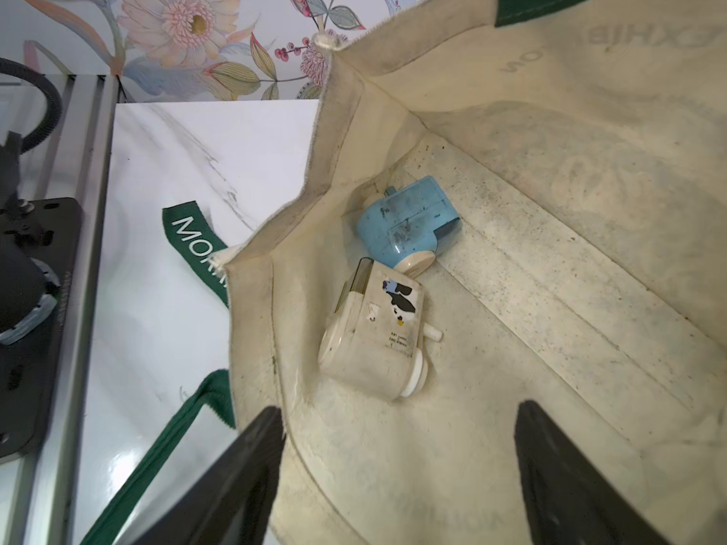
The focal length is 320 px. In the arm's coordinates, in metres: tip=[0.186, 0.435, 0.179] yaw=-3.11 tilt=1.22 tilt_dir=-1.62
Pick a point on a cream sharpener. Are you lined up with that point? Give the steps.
Cream sharpener: at (379, 339)
Where the gripper would land if lowered straight down: (344, 504)
Gap right in the image ≈ 0.011 m
Gap up in the image ≈ 0.084 m
Image right, in the arm's axes = (cos(yaw), sin(yaw)) = (cos(-3.11), sin(-3.11)) = (-1.000, -0.032)
Image up, in the arm's axes = (-sin(yaw), cos(yaw)) = (0.032, -1.000)
Move = gap right × image right + gap up × image up = 0.011 × (-1.000, -0.032) + 0.084 × (0.032, -1.000) = (-0.008, -0.084) m
New position = tip + move = (0.186, 0.435) + (-0.008, -0.084) = (0.178, 0.351) m
Distance to move = √((-0.008)² + (-0.084)²) = 0.084 m
Lined up (within 0.02 m)? 0.084 ≥ 0.02, so no
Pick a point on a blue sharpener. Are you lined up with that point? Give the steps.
Blue sharpener: at (403, 225)
Where the gripper would land if lowered straight down: (344, 504)
Gap right in the image ≈ 0.026 m
Gap up in the image ≈ 0.180 m
Image right, in the arm's axes = (cos(yaw), sin(yaw)) = (cos(-3.11), sin(-3.11)) = (-1.000, -0.032)
Image up, in the arm's axes = (-sin(yaw), cos(yaw)) = (0.032, -1.000)
Move = gap right × image right + gap up × image up = 0.026 × (-1.000, -0.032) + 0.180 × (0.032, -1.000) = (-0.020, -0.181) m
New position = tip + move = (0.186, 0.435) + (-0.020, -0.181) = (0.166, 0.254) m
Distance to move = √((-0.020)² + (-0.181)²) = 0.182 m
Lined up (within 0.02 m)? 0.182 ≥ 0.02, so no
